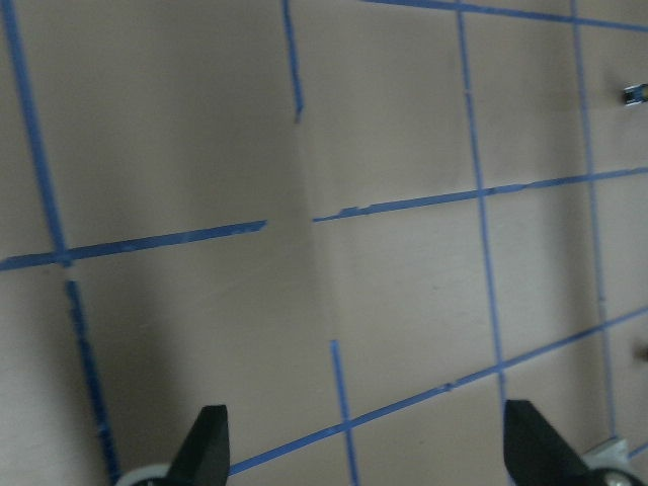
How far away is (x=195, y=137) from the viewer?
0.446 metres

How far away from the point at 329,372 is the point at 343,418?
60mm

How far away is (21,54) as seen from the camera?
377 mm

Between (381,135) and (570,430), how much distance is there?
562mm

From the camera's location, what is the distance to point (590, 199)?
72.8 cm

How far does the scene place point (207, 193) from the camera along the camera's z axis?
0.455 metres

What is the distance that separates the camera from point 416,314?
1.918 feet

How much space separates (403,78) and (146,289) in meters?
0.364

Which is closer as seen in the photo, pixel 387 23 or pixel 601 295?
pixel 387 23

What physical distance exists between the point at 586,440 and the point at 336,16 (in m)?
0.740

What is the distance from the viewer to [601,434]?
779 mm

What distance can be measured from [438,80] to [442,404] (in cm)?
40.9

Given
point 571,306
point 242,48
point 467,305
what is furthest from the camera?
point 571,306

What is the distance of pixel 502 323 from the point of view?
656 mm

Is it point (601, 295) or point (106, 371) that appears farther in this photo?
point (601, 295)

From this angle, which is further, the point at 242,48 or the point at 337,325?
the point at 337,325

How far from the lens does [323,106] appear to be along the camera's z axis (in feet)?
1.657

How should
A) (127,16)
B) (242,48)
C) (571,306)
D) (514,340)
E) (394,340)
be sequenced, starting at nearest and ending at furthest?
(127,16)
(242,48)
(394,340)
(514,340)
(571,306)

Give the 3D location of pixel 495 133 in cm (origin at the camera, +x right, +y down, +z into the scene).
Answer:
(21.6, -14.5, 62.5)

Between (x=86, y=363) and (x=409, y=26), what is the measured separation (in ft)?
1.604

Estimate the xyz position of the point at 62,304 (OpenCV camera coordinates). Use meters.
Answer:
(-0.230, 0.052, 0.404)

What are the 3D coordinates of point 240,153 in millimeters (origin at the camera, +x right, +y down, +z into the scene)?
(-90, -88, 467)

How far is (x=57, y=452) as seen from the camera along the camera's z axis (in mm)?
409
